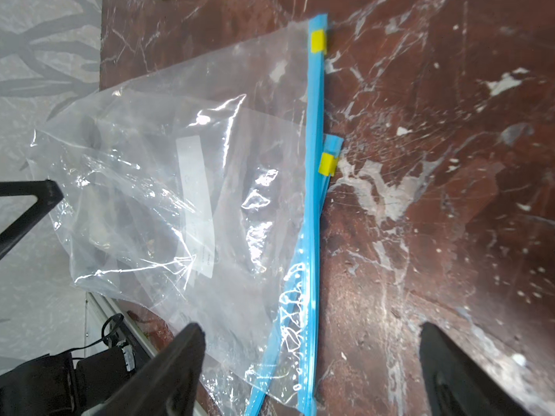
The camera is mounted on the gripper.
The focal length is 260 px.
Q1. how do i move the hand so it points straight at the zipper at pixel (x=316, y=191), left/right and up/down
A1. 0.4 cm right and 0.1 cm up

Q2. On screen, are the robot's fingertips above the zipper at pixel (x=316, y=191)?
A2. no

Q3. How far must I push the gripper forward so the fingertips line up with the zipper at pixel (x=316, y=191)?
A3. ~10.1 cm

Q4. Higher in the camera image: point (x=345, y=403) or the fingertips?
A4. the fingertips

